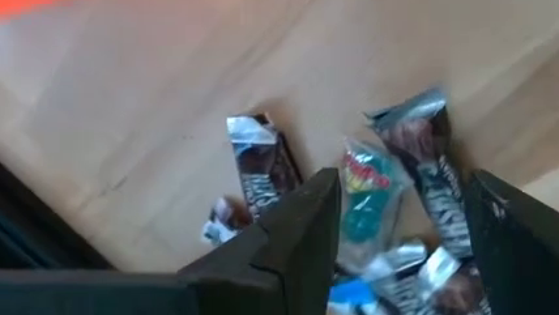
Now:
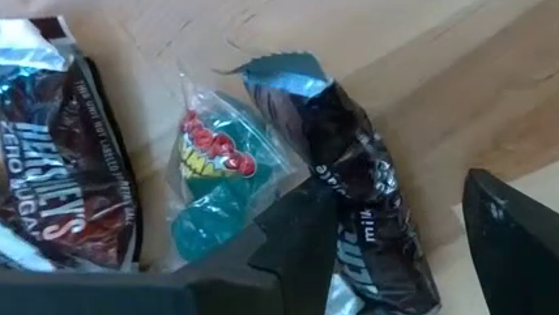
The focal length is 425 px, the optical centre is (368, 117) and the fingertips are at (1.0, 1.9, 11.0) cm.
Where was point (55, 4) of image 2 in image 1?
[260, 102]
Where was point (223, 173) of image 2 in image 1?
[372, 188]
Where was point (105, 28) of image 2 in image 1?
[288, 110]
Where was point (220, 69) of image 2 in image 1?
[359, 128]
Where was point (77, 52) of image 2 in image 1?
[275, 130]
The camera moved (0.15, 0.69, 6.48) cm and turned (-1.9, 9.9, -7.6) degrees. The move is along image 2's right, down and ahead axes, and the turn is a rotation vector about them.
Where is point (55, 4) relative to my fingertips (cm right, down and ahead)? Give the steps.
In image 1: (260, 102)
Lens distortion: small
Corrected for the turn = (260, 102) rotated by (1.9, -9.9, 7.6) degrees = (181, 66)
Parallax in x = 181 - 55 = 126 px
Pixels from centre = 181 - 368 = -187 px
Depth = (focal length * move right - pixels from centre * move ahead) / parallax = (425 * 0.15 - (-187) * 6.48) / 126 = (63.75 - (-1211.76)) / 126 = 1275.51 / 126 = 10.1 cm
Right of the camera ~ -7.6 cm
Down from the camera ~ -2.7 cm
Offset = (right, down, depth) - fingertips = (-7.6, -2.7, 10.1) - (1.0, 1.9, 11.0) = (-8.6, -4.6, -0.9) cm
Between the fingers? no
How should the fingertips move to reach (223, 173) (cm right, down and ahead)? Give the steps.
In image 1: (372, 188)
Lens distortion: small
Corrected for the turn = (372, 188) rotated by (1.9, -9.9, 7.6) degrees = (290, 170)
Parallax in x = 290 - 223 = 67 px
Pixels from centre = 290 - 368 = -78 px
Depth = (focal length * move right - pixels from centre * move ahead) / parallax = (425 * 0.15 - (-78) * 6.48) / 67 = (63.75 - (-505.44)) / 67 = 569.19 / 67 = 8.5 cm
Right of the camera = (x - centre x) * depth / focal length = (223 - 368) * 8.5 / 425 = -2.9 cm
Down from the camera = (y - centre y) * depth / focal length = (173 - 117) * 8.5 / 425 = 1.1 cm
Offset = (right, down, depth) - fingertips = (-2.9, 1.1, 8.5) - (1.0, 1.9, 11.0) = (-3.9, -0.8, -2.5) cm
Between the fingers? maybe
